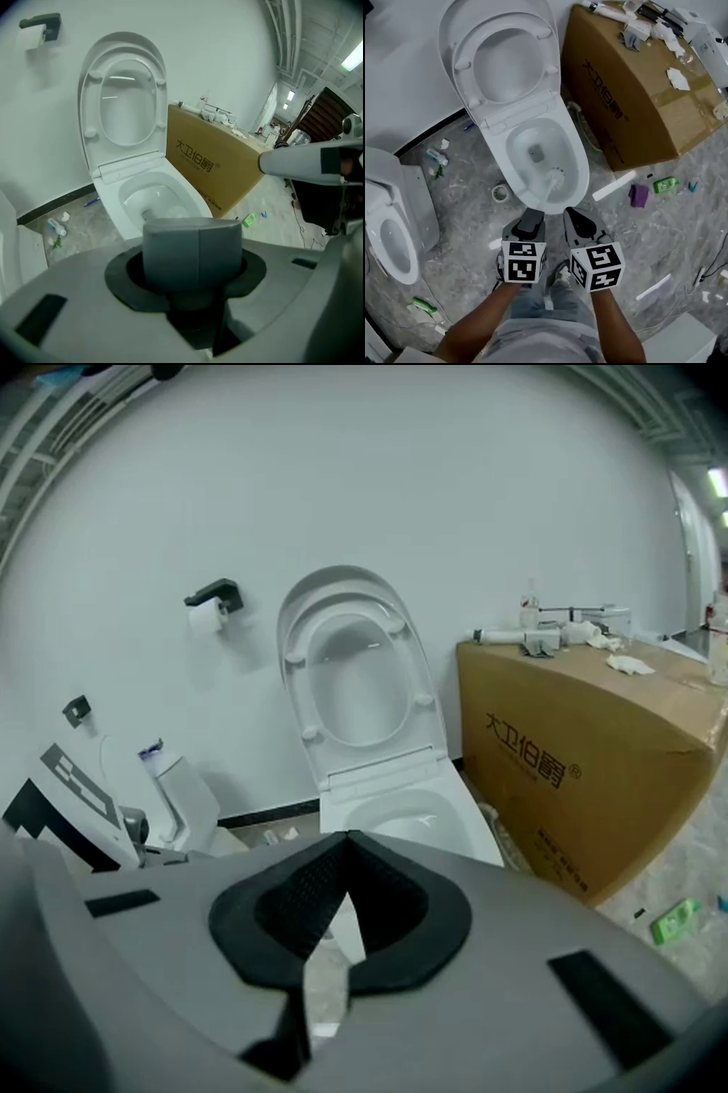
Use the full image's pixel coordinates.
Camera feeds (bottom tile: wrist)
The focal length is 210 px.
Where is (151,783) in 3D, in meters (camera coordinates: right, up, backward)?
(-0.736, -0.196, -0.539)

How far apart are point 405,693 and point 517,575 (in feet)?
2.51

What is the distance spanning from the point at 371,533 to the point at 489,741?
2.778 feet

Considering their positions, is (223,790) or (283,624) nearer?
(283,624)

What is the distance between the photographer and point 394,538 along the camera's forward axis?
60.3cm

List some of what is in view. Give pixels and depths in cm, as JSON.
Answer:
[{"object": "toilet", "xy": [401, 806], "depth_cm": 57.6}]

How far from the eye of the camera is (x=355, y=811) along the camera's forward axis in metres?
0.54

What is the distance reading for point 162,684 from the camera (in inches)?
28.07

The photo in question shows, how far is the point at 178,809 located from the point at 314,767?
577 mm

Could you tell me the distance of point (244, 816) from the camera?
108.6cm

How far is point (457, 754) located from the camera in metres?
1.06

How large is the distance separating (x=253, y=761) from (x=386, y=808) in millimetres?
690

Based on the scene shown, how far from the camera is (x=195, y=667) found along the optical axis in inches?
28.01

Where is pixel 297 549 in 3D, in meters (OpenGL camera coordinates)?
(-0.216, 0.617, -0.585)

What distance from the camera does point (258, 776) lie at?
97.6 centimetres

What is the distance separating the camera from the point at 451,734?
39.22 inches

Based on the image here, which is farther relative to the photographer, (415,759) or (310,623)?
(415,759)

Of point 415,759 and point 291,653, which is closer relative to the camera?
point 291,653
